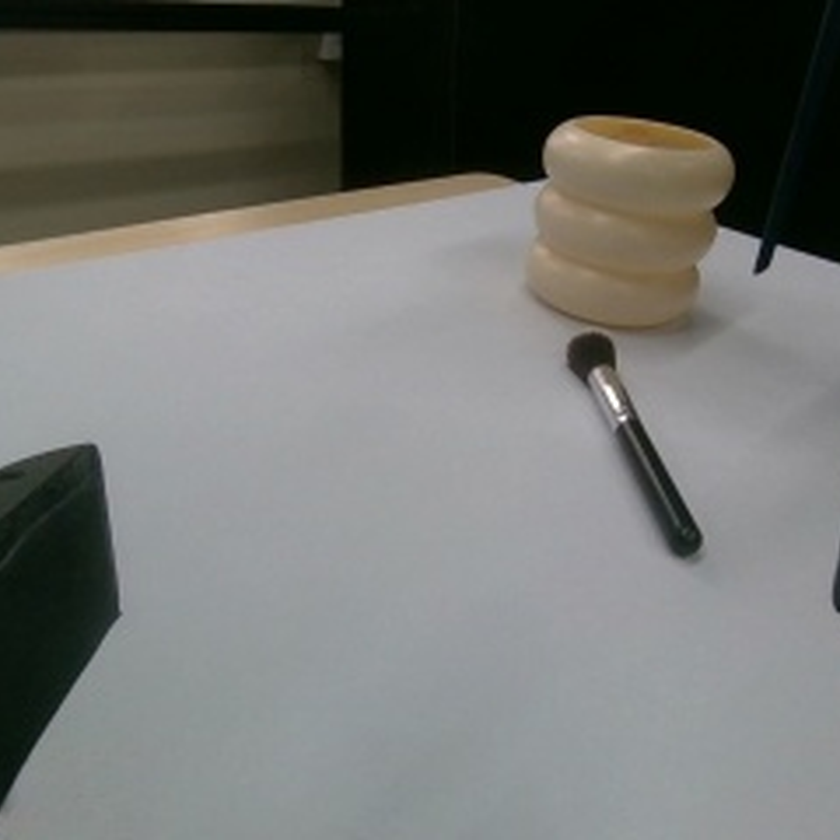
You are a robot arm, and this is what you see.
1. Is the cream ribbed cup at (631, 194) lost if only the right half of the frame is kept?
No.
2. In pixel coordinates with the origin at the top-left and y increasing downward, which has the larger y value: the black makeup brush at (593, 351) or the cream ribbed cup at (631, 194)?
The black makeup brush.
